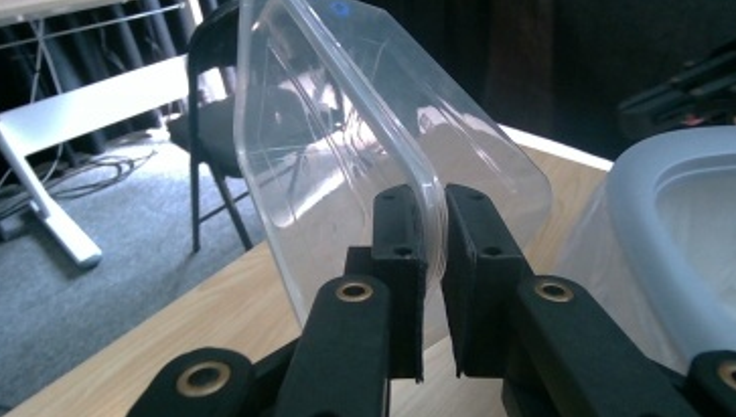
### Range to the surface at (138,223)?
1.57 meters

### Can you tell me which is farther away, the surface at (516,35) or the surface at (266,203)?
The surface at (516,35)

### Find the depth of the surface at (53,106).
1.54 meters

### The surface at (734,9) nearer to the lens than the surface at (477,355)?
No

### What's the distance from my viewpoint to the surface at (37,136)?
1.53 meters

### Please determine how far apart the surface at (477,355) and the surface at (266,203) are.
0.16 meters

